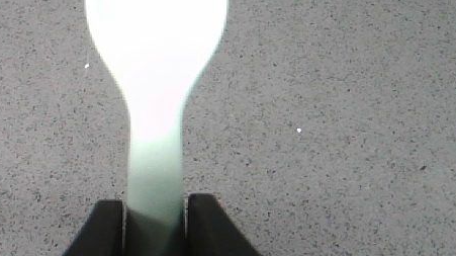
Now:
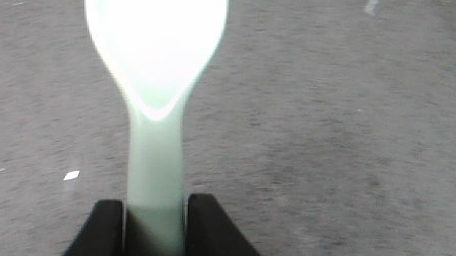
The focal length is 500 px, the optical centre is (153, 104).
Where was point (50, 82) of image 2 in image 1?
[417, 72]
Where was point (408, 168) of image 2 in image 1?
out of view
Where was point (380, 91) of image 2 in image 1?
out of view
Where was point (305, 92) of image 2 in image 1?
out of view
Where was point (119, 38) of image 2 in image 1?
moved
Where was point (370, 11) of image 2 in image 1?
out of view
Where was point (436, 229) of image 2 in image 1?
out of view
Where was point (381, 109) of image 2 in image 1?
out of view
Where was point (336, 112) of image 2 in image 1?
out of view
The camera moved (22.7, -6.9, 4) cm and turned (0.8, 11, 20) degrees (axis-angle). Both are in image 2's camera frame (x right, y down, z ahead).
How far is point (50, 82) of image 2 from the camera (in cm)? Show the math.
Same point in image 1: (417, 72)
Lens distortion: small
With the camera's turn undone = (417, 72) rotated by (-0.8, -11, -20) degrees = (283, 15)
Disparity in x = 283 - 50 = 233 px
Pixels from centre = 283 - 153 = 130 px
Depth = (focal length * move right - pixels from centre * move ahead) / disparity = (500 * 22.7 - 130 * 4) / 233 = (11350 - 520) / 233 = 10830 / 233 = 46.5 cm
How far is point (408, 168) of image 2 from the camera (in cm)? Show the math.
Same point in image 1: out of view, so can't triangulate
Depth by eye ≈ 43.5 cm
